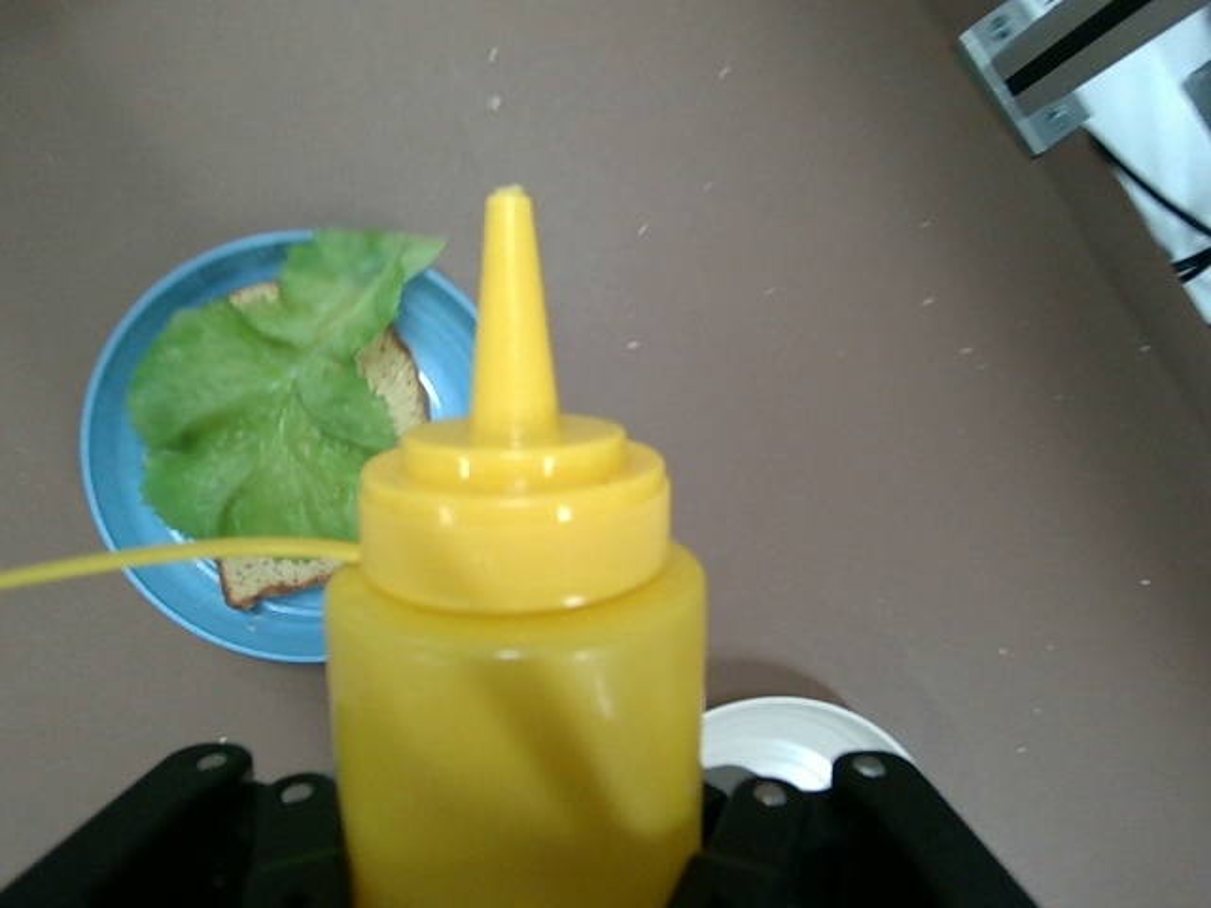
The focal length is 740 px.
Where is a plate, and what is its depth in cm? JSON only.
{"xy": [284, 628], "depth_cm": 34.9}
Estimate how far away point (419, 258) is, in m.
0.342
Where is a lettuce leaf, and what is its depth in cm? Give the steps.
Pixel: (258, 420)
Edges: (234, 535), (303, 244)
Size in the image = sqrt((303 - 234)^2 + (535 - 244)^2) = 299 px
True size ≈ 13.7 cm
Depth = focal length * true size / size in the image = 740 * 13.7 / 299 = 33.9 cm
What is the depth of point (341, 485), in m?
0.340
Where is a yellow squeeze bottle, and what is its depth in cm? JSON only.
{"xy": [519, 615], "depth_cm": 8.1}
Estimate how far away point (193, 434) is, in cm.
32.0
